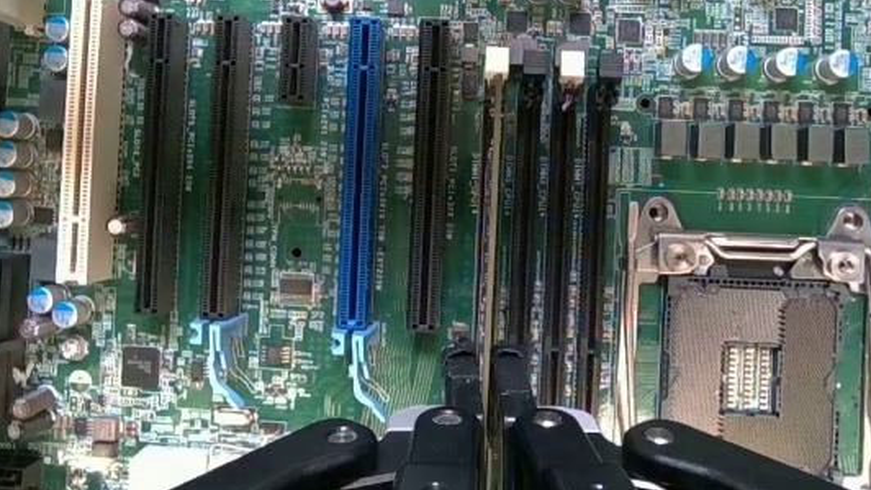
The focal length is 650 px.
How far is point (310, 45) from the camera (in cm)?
19.3
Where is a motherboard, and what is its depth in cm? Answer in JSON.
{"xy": [300, 228], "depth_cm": 19.6}
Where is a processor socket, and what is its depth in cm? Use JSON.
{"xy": [753, 346], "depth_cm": 18.6}
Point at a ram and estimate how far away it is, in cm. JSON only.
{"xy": [483, 215], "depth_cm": 19.1}
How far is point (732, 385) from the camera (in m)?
0.186
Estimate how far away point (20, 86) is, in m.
0.201
